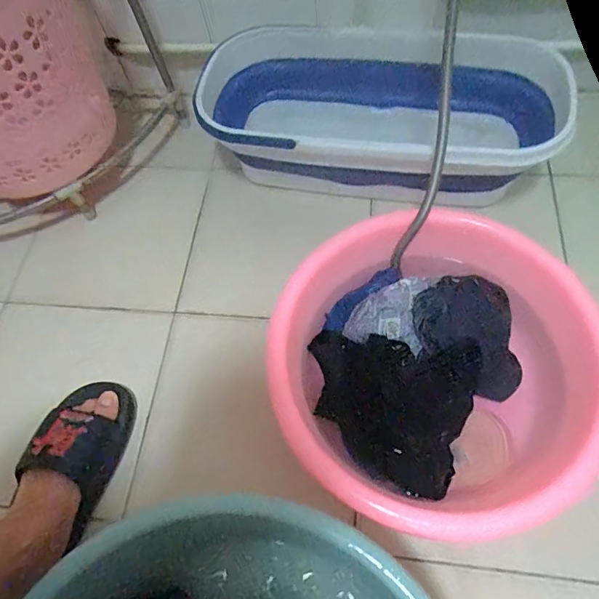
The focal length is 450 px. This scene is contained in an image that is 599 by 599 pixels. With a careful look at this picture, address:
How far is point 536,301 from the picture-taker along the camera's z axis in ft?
1.86

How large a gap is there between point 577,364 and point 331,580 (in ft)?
1.20

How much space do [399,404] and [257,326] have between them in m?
0.25

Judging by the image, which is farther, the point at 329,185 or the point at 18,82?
the point at 329,185

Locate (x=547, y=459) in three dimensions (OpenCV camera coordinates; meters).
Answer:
(0.265, 0.171, 0.481)

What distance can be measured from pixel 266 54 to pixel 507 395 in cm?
65.1

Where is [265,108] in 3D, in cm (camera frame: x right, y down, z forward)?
(-5.9, -33.6, 79.4)

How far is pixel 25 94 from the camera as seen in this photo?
0.60m

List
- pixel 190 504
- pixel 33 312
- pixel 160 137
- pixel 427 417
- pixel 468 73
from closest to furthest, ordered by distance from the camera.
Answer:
pixel 190 504 → pixel 427 417 → pixel 468 73 → pixel 33 312 → pixel 160 137

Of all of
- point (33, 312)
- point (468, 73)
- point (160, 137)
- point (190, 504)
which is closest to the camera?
point (190, 504)

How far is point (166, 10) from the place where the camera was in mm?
870

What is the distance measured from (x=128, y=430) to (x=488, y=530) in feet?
1.53

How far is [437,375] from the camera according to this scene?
1.843ft

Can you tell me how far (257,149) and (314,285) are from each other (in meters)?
0.22

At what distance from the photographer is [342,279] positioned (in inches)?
24.33

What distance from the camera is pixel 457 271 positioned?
1.989ft

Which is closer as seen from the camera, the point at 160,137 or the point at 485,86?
the point at 485,86

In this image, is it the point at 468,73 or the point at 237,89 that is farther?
the point at 237,89

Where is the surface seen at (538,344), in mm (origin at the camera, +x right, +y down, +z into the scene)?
(294, 56, 555)

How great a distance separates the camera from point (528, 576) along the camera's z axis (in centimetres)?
51.8

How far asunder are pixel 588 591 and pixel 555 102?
2.237ft

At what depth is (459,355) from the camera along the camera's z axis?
1.885 feet

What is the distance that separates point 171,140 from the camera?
0.87m
